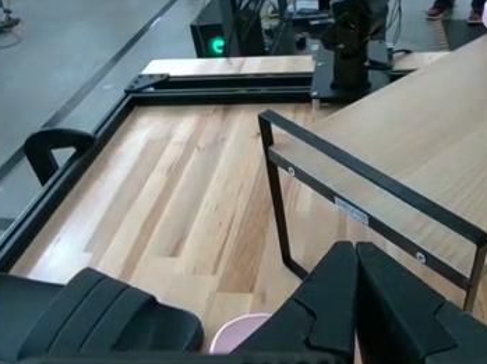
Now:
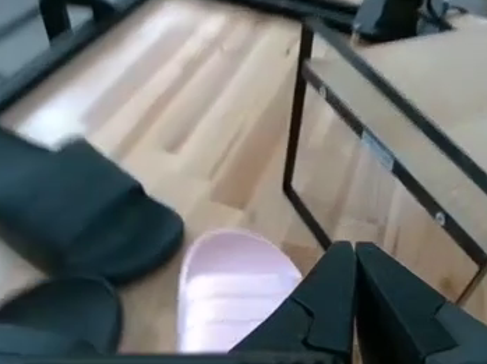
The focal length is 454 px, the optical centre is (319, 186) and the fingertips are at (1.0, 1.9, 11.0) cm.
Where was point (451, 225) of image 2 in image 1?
[431, 260]
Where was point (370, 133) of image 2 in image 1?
[341, 197]
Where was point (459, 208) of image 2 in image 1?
[434, 243]
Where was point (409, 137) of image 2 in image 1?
[374, 193]
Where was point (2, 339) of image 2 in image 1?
out of view
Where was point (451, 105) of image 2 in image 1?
[407, 150]
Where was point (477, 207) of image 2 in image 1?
[449, 238]
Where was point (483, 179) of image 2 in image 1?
[442, 214]
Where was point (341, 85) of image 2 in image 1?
[304, 162]
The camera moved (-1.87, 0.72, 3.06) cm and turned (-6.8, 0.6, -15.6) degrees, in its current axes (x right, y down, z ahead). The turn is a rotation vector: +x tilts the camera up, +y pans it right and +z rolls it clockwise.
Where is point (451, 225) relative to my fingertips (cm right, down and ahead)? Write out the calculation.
Same point in image 1: (431, 260)
Lens distortion: small
Without the rotation = (431, 260) rotated by (6.8, -0.6, 15.6) degrees = (408, 232)
Shift in x = 408 − 451 = -43 px
Pixels from centre = 408 − 319 = 89 px
Depth = (focal length × move right − pixels from centre × move ahead) / shift = (454 × (-1.87) − 89 × 3.06) / (-43) = (-848.98 − 272.34) / (-43) = -1121.32 / (-43) = 26.1 cm
Right of the camera = (x − centre x) × depth / focal length = (451 − 319) × 26.1 / 454 = 7.6 cm
Down from the camera = (y − centre y) × depth / focal length = (225 − 186) × 26.1 / 454 = 2.2 cm
Offset = (right, down, depth) − fingertips = (7.6, 2.2, 26.1) − (1.0, 1.9, 11.0) = (6.6, 0.3, 15.1) cm
If I closed now, would that point be between the fingertips? no
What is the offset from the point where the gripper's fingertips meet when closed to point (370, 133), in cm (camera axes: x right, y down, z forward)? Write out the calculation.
Same point in image 1: (341, 197)
Lens distortion: small
Without the rotation = (341, 197) rotated by (6.8, -0.6, 15.6) degrees = (340, 149)
Shift in x = 340 − 370 = -30 px
Pixels from centre = 340 − 319 = 21 px
Depth = (focal length × move right − pixels from centre × move ahead) / shift = (454 × (-1.87) − 21 × 3.06) / (-30) = (-848.98 − 64.26) / (-30) = -913.24 / (-30) = 30.4 cm
Right of the camera = (x − centre x) × depth / focal length = (370 − 319) × 30.4 / 454 = 3.4 cm
Down from the camera = (y − centre y) × depth / focal length = (133 − 186) × 30.4 / 454 = -3.5 cm
Offset = (right, down, depth) − fingertips = (3.4, -3.5, 30.4) − (1.0, 1.9, 11.0) = (2.4, -5.4, 19.4) cm
If I closed now, would that point be between the fingertips? no
